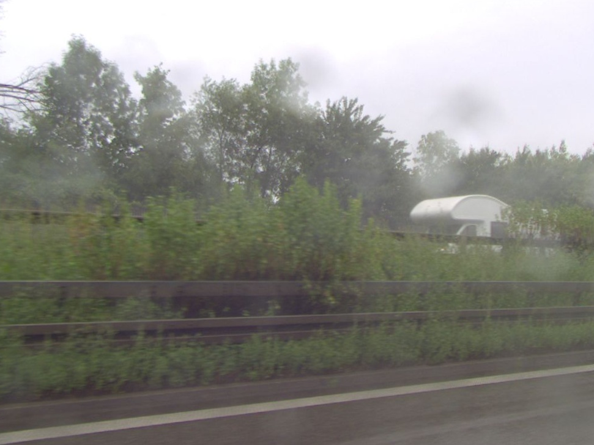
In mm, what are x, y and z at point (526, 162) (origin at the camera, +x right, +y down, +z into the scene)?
(17324, -4317, 46352)

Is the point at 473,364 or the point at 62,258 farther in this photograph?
the point at 473,364

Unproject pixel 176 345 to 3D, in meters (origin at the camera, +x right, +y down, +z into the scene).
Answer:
(-1.35, 1.31, 6.61)

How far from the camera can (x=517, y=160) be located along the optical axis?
49.0m

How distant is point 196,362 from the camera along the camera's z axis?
681cm

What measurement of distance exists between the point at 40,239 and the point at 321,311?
3.68 m

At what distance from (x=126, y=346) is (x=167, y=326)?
0.55 meters

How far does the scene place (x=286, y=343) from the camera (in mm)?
7533

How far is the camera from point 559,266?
12.0 meters

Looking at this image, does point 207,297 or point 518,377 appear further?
point 518,377

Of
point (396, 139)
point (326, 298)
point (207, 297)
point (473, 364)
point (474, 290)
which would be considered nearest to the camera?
point (207, 297)

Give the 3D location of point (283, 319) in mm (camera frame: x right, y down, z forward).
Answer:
(-175, 1188, 7588)

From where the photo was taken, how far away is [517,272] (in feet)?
36.9

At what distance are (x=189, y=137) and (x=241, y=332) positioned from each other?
27757mm

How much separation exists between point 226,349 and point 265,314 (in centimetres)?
66

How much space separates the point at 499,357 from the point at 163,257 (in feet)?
17.8

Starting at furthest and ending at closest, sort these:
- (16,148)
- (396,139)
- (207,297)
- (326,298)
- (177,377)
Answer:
(396,139)
(16,148)
(326,298)
(207,297)
(177,377)

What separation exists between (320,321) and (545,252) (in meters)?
7.24

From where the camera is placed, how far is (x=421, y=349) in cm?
855

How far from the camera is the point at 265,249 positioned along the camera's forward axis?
7.82 meters

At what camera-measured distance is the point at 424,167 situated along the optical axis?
4255cm

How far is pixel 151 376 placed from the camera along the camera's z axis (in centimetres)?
639

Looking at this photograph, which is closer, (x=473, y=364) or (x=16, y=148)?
(x=473, y=364)
